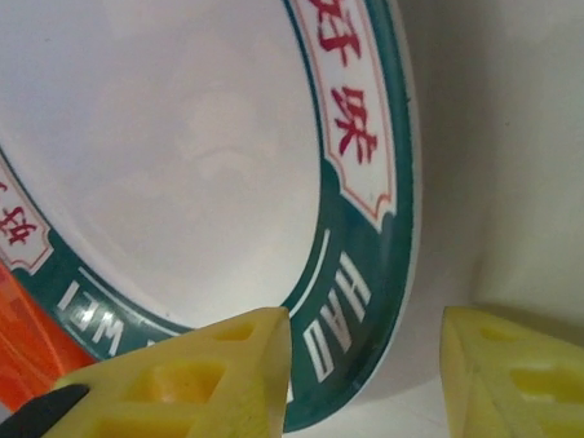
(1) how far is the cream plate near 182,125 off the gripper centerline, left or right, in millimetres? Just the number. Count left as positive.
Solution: +40
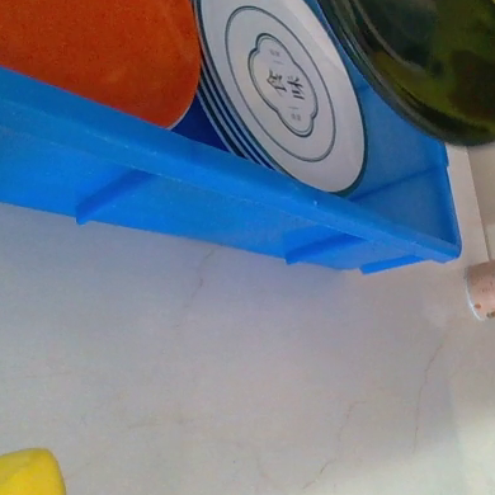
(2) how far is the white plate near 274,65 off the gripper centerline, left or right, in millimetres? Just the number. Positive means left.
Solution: +25
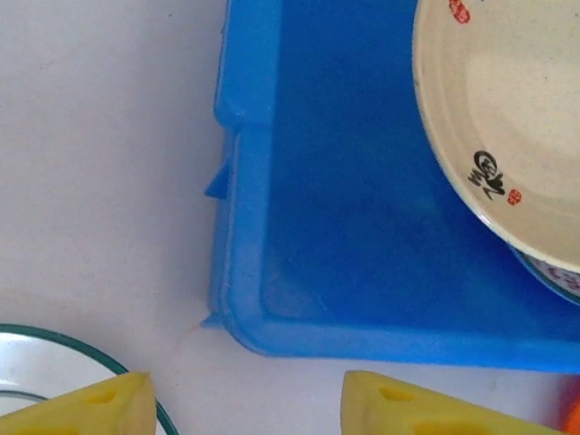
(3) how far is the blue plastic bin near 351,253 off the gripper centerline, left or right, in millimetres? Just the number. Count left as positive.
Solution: -60
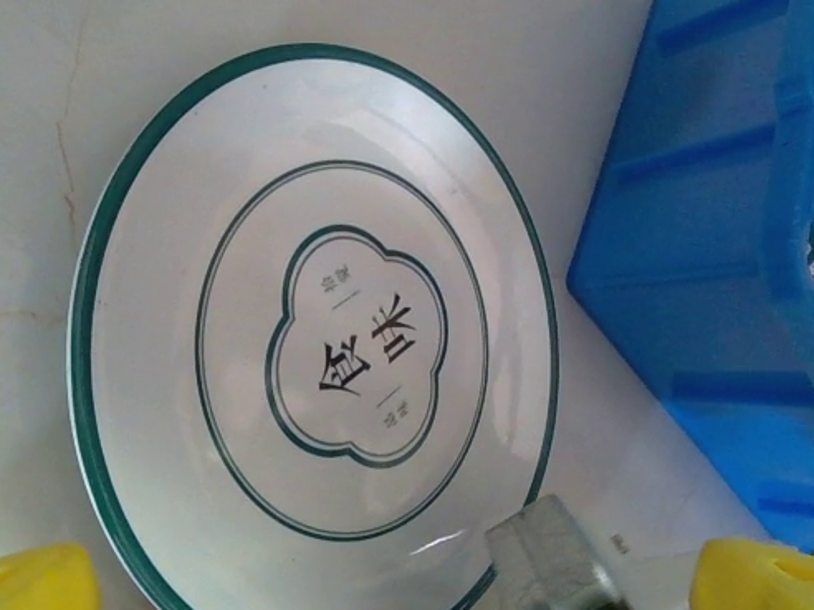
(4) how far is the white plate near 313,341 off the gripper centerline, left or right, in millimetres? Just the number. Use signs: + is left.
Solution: +23
